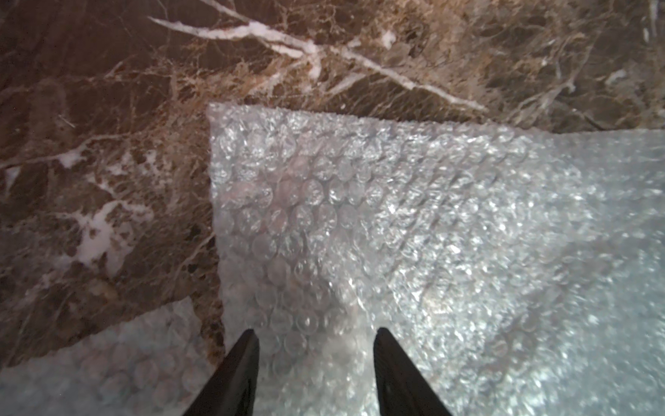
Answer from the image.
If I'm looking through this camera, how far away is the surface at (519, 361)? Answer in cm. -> Approximately 13.6 cm.
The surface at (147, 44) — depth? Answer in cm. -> About 11.1 cm from the camera.
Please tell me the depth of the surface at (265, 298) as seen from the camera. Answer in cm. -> It's 11.6 cm away.
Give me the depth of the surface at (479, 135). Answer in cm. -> Maybe 13.9 cm.
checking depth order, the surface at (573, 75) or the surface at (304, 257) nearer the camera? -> the surface at (304, 257)
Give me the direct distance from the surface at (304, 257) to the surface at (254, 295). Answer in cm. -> Roughly 2.7 cm.
